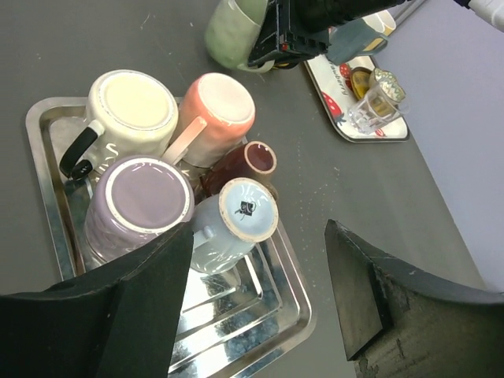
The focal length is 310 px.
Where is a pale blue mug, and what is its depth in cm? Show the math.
Position in the image: (235, 220)
Opposite edges: (205, 199), (248, 251)
Size in pixels = sqrt((248 - 205)**2 + (251 - 199)**2) = 67 px
Real size ~ 6.7 cm
Depth = focal length * real size / size in pixels = 310 * 6.7 / 67 = 31.0 cm
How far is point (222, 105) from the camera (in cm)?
34.3
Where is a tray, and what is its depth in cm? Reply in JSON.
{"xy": [247, 314], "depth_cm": 35.4}
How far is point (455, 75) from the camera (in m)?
0.728
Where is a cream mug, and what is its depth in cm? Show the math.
Position in the image: (131, 112)
Opposite edges: (86, 117), (164, 150)
Size in pixels = sqrt((164 - 86)**2 + (150 - 117)**2) = 85 px
Real size ~ 7.7 cm
Depth = focal length * real size / size in pixels = 310 * 7.7 / 85 = 28.1 cm
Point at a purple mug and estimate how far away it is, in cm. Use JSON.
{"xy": [142, 197], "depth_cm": 25.8}
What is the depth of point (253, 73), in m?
0.539
